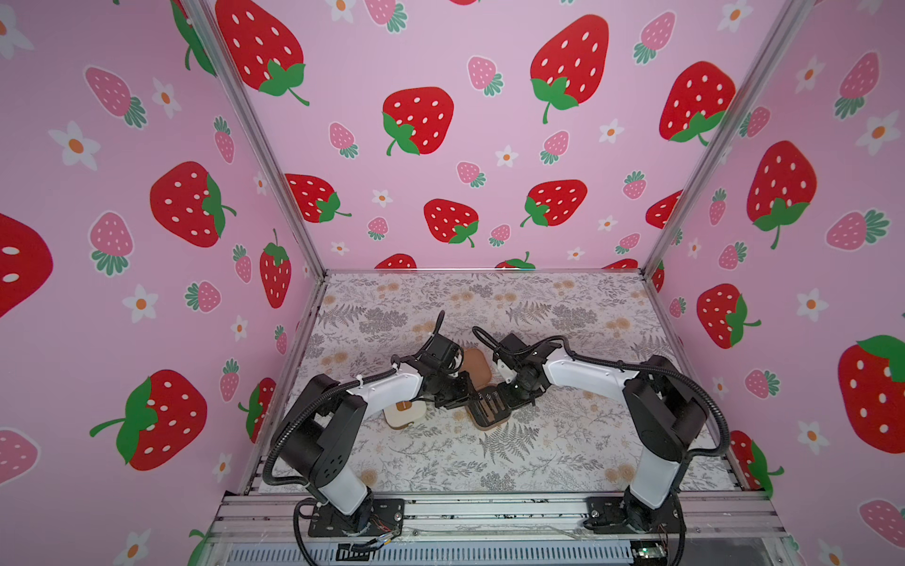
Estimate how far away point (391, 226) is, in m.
1.12
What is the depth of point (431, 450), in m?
0.84
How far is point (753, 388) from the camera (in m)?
0.81
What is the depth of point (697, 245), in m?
1.01
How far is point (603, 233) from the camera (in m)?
1.15
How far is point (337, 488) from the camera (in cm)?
55.8
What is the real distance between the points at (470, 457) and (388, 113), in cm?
87.6
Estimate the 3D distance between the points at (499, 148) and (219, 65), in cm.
66.2
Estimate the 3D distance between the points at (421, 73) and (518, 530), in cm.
105.3
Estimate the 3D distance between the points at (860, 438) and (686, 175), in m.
0.73
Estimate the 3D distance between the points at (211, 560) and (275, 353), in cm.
48.5
